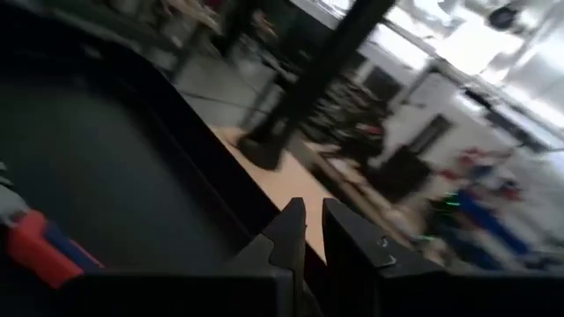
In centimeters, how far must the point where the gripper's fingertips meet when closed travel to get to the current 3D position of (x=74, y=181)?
17.1

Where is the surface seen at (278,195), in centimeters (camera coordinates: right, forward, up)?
(-2.3, 120.1, -14.7)

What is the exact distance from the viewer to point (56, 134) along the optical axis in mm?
209

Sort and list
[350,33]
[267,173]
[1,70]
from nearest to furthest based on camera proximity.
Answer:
[1,70]
[350,33]
[267,173]

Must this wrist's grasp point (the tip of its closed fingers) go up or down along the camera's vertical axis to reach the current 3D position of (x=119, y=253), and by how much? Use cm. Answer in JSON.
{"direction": "down", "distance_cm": 3.8}

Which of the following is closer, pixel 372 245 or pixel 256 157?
pixel 372 245

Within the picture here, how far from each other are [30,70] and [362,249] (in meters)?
0.306

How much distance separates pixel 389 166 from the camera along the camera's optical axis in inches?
91.97

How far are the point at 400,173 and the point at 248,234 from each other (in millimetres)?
2238

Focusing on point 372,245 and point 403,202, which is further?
point 403,202

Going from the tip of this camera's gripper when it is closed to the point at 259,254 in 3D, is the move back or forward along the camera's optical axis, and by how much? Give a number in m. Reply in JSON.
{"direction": "back", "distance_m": 0.046}

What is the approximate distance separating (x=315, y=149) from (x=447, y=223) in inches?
48.29

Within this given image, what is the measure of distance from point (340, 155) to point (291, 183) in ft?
4.075

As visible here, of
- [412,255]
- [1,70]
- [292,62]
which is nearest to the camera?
[412,255]

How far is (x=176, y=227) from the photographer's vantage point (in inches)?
8.48

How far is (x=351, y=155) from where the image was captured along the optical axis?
2.616m

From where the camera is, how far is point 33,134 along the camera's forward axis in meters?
0.196

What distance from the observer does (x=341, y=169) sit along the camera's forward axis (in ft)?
7.220

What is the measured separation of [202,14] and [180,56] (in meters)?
0.399

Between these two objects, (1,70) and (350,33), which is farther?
(350,33)

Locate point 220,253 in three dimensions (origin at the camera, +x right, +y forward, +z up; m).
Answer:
(-0.049, 0.223, -0.073)

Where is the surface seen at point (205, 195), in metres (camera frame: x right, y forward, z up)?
(-0.073, 0.267, -0.033)

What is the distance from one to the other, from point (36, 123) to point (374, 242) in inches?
9.72

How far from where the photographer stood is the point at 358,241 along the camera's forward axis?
2.76 inches

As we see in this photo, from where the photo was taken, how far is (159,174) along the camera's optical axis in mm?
250

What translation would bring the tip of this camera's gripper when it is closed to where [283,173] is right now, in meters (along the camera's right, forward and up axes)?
(-0.012, 1.298, -0.050)

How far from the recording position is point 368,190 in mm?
2212
